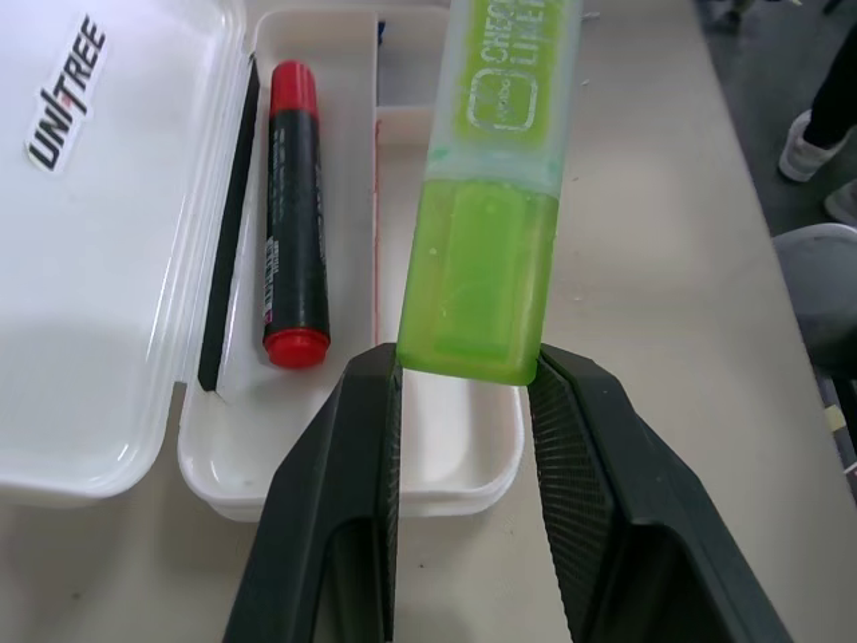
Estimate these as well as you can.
**Question:** open gripper how much for the red marker at pixel <292, 216>?
**Answer:** 17 mm

